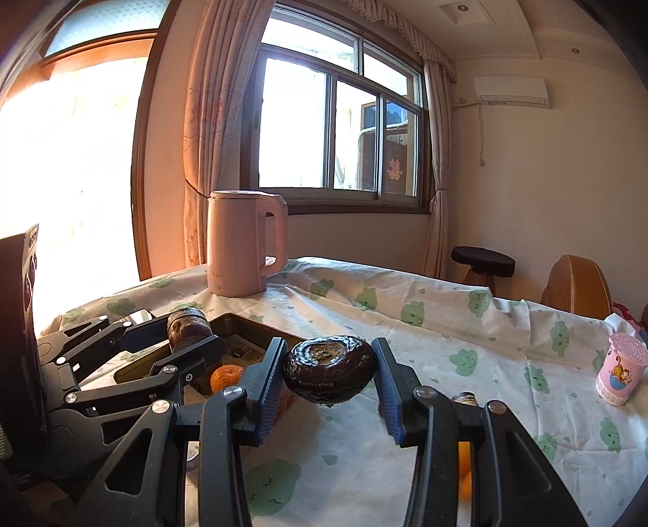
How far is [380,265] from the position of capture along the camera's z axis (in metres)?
1.942

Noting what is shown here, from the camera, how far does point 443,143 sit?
6.125 feet

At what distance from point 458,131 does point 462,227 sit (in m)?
1.048

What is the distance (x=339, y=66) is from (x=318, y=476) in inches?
77.05

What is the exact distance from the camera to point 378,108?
5.288 feet

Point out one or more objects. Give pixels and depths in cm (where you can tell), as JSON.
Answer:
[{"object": "tin", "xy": [251, 322], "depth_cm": 31.9}, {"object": "pink cartoon cup", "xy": [620, 375]}]

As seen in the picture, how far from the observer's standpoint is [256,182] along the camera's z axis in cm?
122.0

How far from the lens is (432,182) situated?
2100 millimetres

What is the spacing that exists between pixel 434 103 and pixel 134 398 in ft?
8.430

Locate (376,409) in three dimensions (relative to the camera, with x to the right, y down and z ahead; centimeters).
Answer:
(5.2, 13.7, 23.3)

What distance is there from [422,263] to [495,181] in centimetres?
114.5

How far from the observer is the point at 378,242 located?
73.17 inches

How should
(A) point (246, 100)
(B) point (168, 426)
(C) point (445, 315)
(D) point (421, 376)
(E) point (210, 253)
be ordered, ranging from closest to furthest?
(B) point (168, 426)
(D) point (421, 376)
(C) point (445, 315)
(E) point (210, 253)
(A) point (246, 100)

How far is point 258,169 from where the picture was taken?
121.0cm

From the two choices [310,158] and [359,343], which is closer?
[359,343]

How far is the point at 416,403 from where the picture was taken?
0.070m

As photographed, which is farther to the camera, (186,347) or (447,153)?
(447,153)

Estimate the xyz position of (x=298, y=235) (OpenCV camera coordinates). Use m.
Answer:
(-0.165, -0.251, 1.411)
